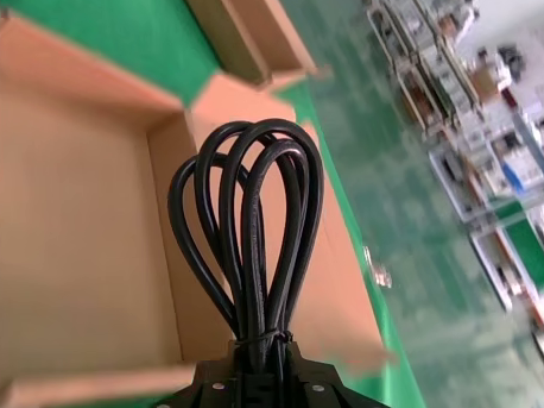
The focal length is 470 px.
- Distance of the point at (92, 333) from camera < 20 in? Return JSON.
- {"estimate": true}
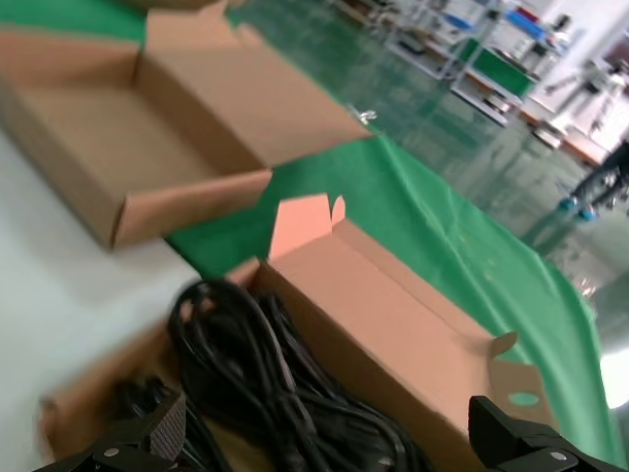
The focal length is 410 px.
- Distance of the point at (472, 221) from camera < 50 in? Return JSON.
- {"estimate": true}
